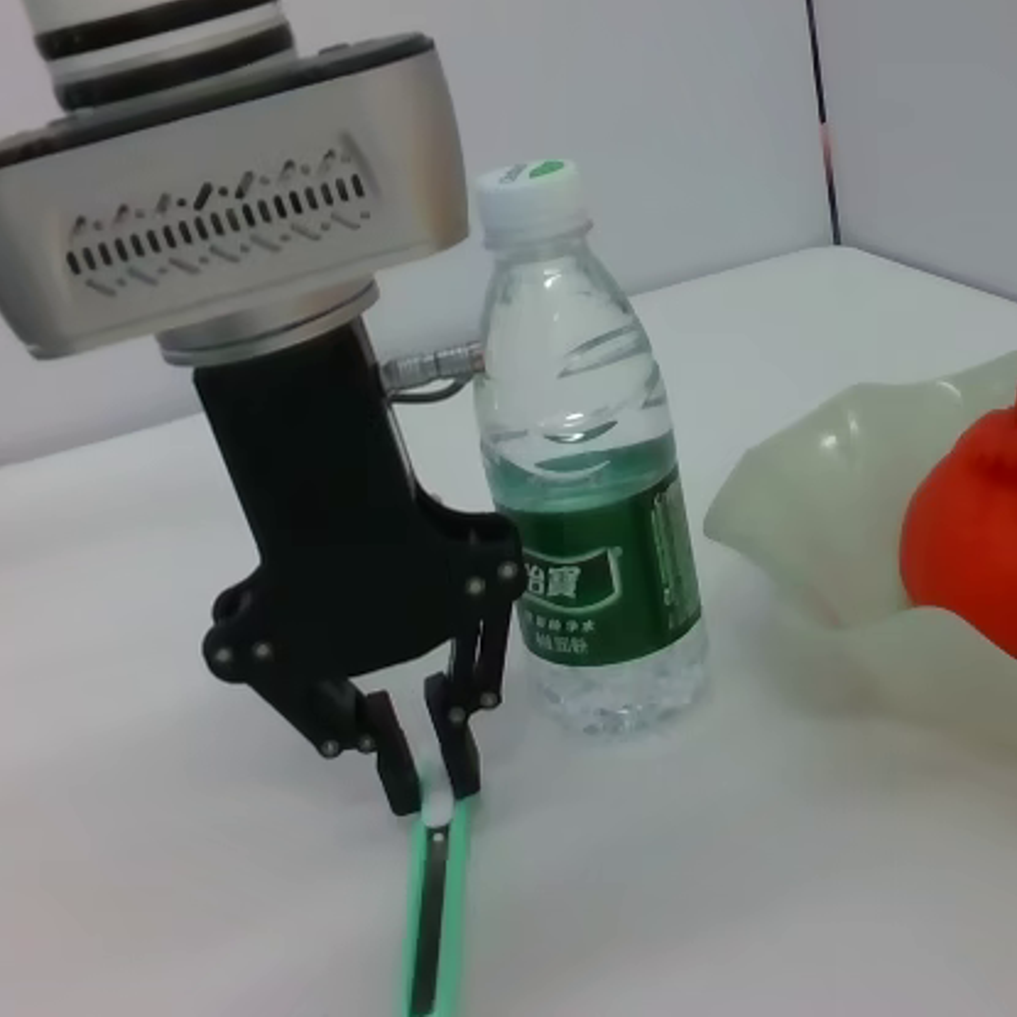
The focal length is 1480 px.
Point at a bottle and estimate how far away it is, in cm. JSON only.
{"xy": [582, 506], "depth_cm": 44.1}
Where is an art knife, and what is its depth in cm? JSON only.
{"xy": [434, 930], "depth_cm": 39.9}
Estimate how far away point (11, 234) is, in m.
0.29
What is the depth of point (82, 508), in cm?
74.1
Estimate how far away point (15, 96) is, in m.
0.79
